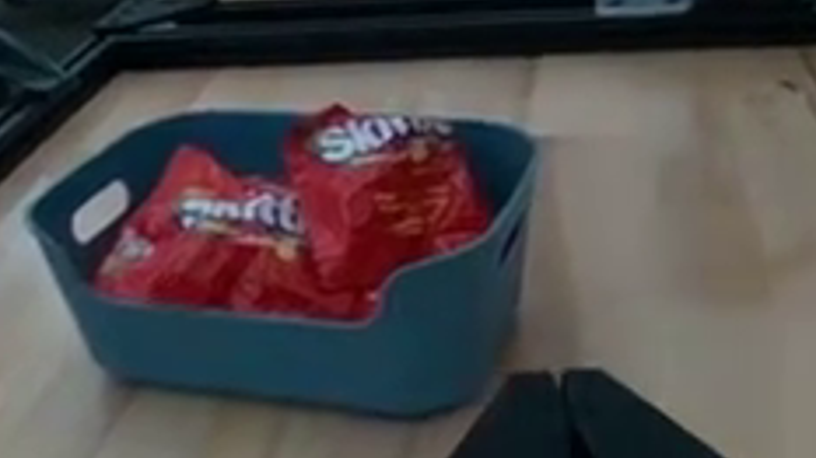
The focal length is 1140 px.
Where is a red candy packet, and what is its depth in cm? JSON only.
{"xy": [379, 169], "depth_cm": 35.0}
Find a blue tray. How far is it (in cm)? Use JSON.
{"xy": [404, 361], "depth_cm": 32.9}
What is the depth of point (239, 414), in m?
0.353
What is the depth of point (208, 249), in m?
0.348
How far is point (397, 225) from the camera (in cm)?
34.2
